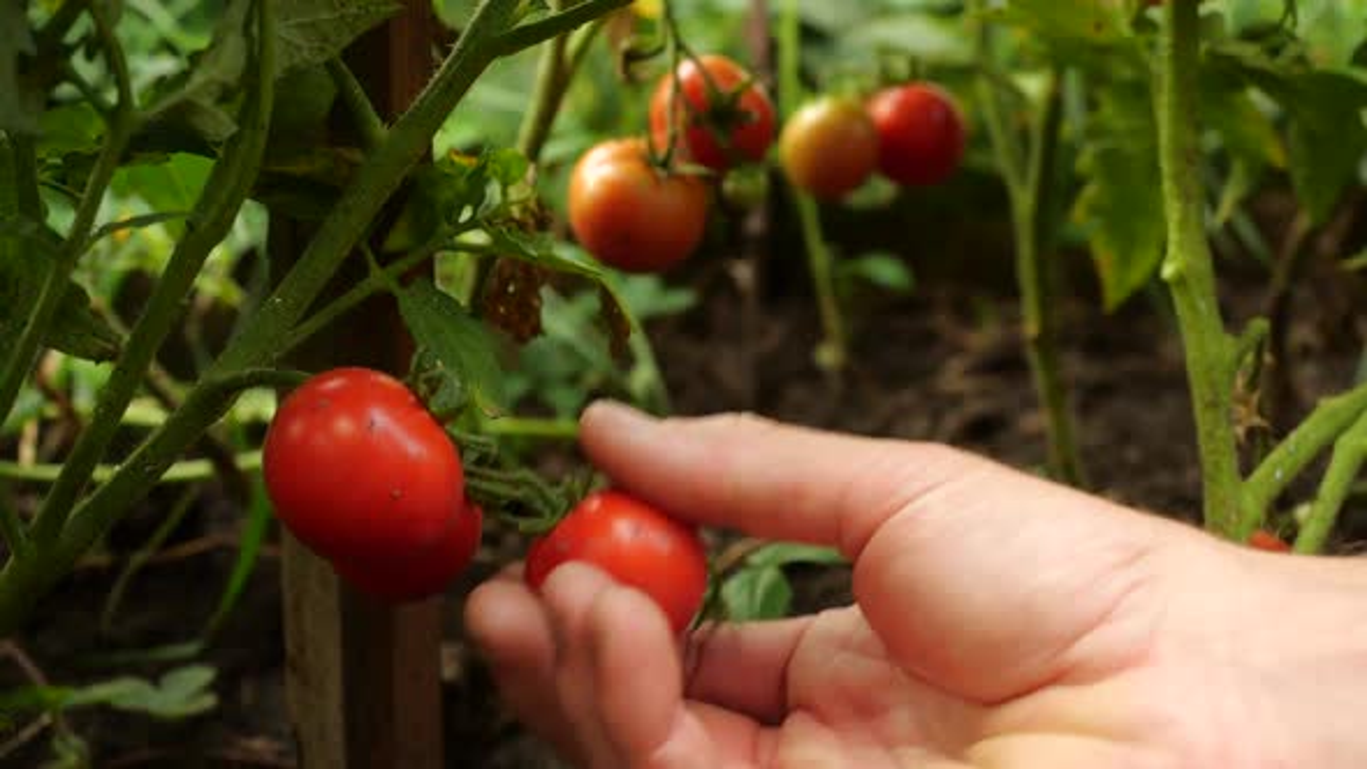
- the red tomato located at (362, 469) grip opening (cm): 5
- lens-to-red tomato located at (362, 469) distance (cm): 58
